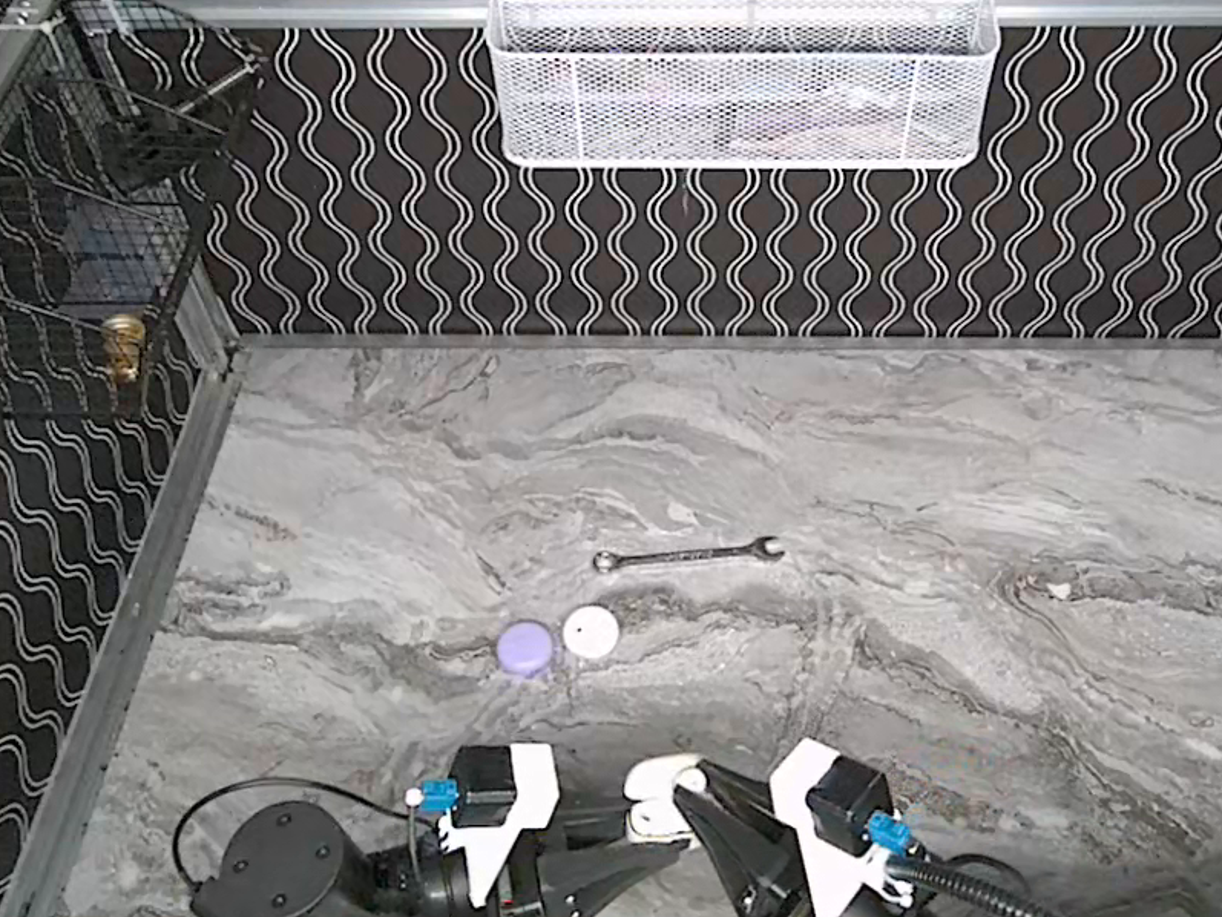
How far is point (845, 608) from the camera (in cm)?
102.8
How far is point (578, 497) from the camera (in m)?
1.11
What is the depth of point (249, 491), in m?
1.11
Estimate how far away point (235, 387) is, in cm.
119.7
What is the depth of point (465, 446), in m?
1.15
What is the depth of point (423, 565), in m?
1.06
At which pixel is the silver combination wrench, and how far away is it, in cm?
(765, 548), 106.3 cm
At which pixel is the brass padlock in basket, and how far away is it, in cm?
(123, 333), 83.3 cm
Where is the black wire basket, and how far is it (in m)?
(49, 269), 0.949 m
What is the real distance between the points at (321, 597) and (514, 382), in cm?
29.9
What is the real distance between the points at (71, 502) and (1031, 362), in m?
0.94
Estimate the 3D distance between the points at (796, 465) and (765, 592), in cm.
15.4
